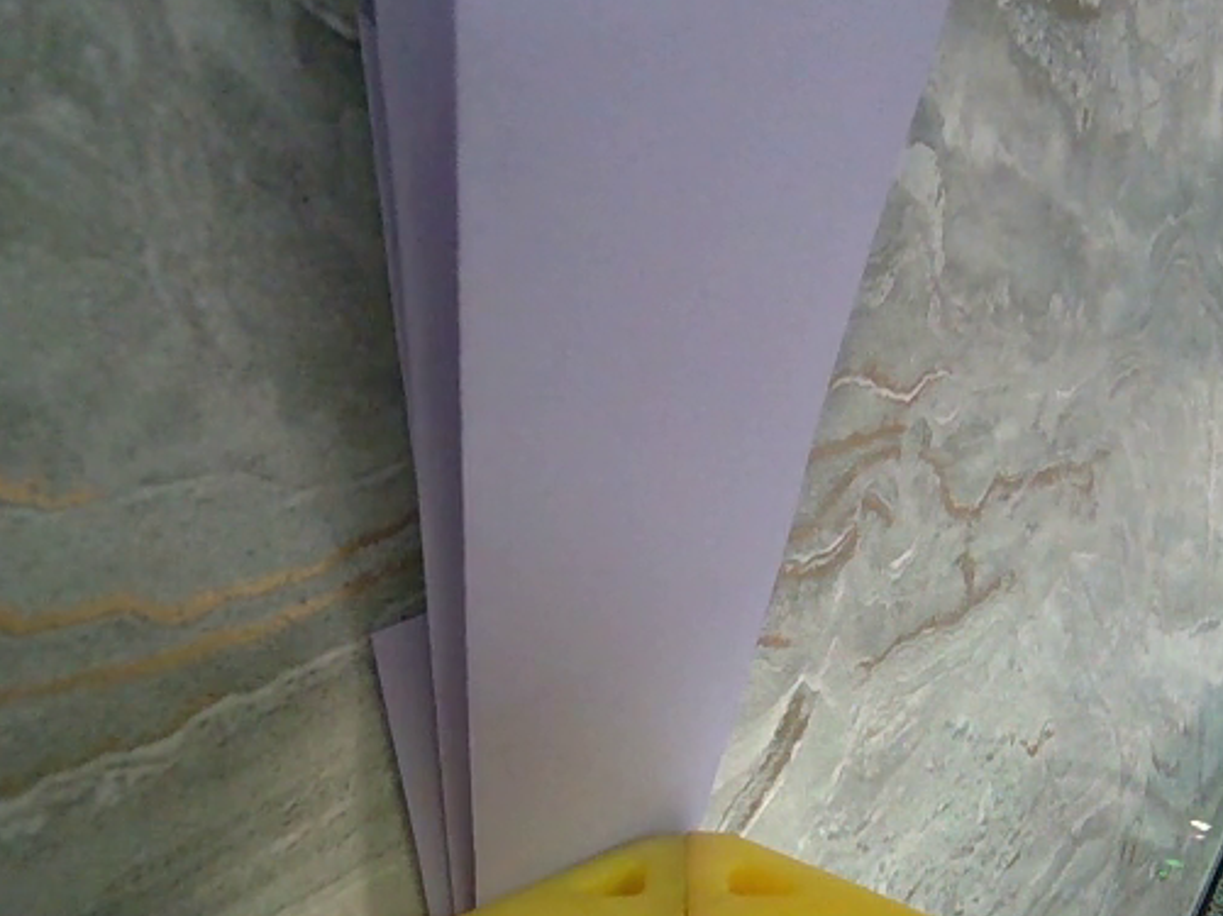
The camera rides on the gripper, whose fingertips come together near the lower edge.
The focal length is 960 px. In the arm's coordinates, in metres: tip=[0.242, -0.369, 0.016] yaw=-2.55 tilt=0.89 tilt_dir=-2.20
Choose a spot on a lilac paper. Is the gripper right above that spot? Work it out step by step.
Lilac paper: pixel (687, 111)
Where the gripper would land: (644, 874)
Offset right in the picture ≈ 0.002 m
Offset up in the picture ≈ 0.072 m
Picture right, in the arm's axes = (cos(yaw), sin(yaw)) = (cos(-2.55), sin(-2.55)) = (-0.830, -0.558)
Picture up, in the arm's axes = (-sin(yaw), cos(yaw)) = (0.558, -0.830)
Move = offset right × picture right + offset up × picture up = 0.002 × (-0.830, -0.558) + 0.072 × (0.558, -0.830) = (0.039, -0.061) m
Goal = tip + move = (0.242, -0.369) + (0.039, -0.061) = (0.281, -0.430) m
Length of the move = √(0.039² + (-0.061)²) = 0.072 m
Lined up (within 0.02 m)? 0.072 ≥ 0.02, so no
